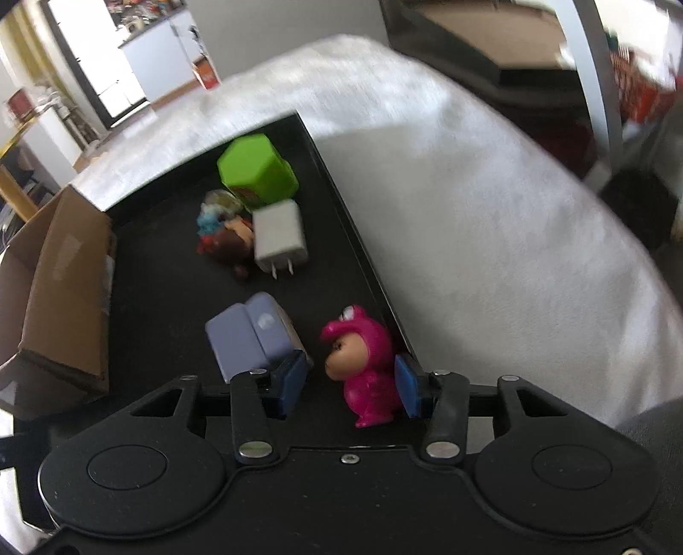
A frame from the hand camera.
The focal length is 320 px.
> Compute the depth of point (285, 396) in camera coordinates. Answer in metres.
Estimated at 0.093 m.
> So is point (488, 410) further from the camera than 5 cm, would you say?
yes
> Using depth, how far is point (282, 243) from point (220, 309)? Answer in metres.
~0.067 m
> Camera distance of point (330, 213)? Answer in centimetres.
The depth is 24.2 cm.
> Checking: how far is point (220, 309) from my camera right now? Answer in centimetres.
It's 21.6 cm away.
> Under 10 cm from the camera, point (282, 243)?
no
